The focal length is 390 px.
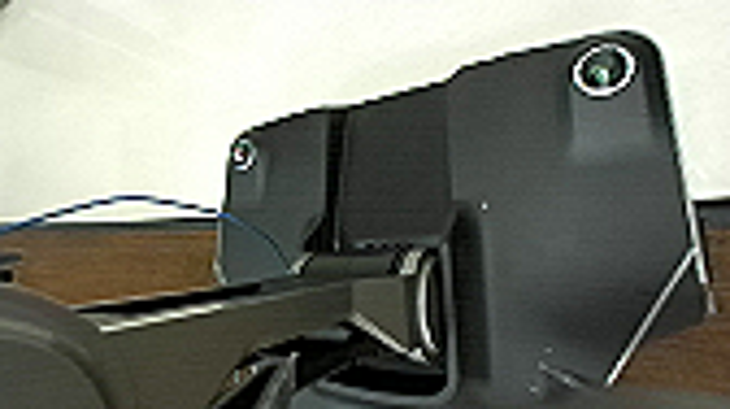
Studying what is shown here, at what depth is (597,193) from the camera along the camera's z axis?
40.4 cm

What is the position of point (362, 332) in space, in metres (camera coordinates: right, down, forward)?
(-0.001, 0.116, 0.352)

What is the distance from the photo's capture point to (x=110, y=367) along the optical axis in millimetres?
161

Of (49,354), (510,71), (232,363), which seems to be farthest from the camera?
(510,71)

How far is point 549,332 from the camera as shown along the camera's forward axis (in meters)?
0.396

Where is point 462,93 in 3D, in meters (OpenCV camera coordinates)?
(0.124, -0.139, 0.493)

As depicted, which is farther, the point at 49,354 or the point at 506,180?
the point at 506,180

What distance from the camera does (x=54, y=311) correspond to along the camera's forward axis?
5.94 inches

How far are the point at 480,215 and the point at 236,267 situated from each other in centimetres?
41.4

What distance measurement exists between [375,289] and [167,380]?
19.7 centimetres

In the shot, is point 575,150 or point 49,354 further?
point 575,150

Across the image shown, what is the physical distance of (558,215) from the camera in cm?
41.7

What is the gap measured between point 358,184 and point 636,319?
0.377 m

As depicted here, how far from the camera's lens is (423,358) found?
0.402 meters

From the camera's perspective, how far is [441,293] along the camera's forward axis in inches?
16.36

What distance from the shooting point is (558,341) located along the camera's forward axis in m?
0.391

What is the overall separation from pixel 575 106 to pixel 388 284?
0.282 meters

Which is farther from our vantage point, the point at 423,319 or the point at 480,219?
the point at 480,219

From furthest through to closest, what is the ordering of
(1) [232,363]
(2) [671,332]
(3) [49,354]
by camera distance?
(2) [671,332]
(1) [232,363]
(3) [49,354]

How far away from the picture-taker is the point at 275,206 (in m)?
0.631

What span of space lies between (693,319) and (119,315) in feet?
1.487

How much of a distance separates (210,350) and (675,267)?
0.396 m

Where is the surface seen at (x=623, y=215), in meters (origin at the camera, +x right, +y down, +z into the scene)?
(0.258, 0.011, 0.390)
